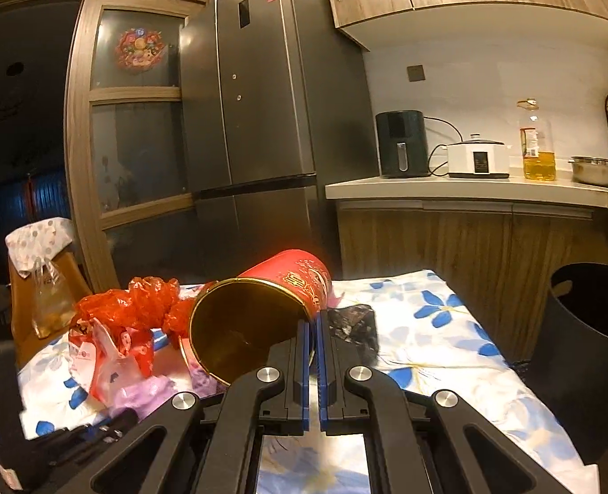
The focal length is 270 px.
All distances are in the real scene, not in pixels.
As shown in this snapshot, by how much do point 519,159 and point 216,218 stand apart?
4.799 ft

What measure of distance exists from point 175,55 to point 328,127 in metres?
1.068

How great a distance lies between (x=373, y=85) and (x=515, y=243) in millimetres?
1099

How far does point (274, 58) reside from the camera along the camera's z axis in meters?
0.804

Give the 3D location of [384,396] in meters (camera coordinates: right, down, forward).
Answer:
(0.023, 0.042, 0.068)

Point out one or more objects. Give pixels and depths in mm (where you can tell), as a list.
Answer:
- kitchen counter (447, 185): 738 mm
- fridge (260, 118): 915 mm
- orange chair (23, 309)
- red paper cup (251, 319)
- black trash bin (603, 332)

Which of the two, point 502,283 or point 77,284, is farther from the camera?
point 77,284

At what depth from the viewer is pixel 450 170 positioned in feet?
3.189

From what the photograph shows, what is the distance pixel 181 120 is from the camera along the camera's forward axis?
129.6 cm

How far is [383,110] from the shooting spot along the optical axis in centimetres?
129.4

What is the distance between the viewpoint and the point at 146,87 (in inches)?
41.45

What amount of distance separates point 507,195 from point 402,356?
2.127 ft

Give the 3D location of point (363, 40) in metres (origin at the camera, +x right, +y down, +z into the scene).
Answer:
(0.291, -1.053, 1.092)

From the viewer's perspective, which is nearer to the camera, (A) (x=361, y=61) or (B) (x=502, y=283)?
(B) (x=502, y=283)

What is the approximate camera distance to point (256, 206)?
1.048m

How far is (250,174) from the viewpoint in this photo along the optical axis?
101.8cm

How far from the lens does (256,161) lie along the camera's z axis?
38.65 inches

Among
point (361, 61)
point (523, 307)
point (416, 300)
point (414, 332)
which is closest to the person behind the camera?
point (414, 332)
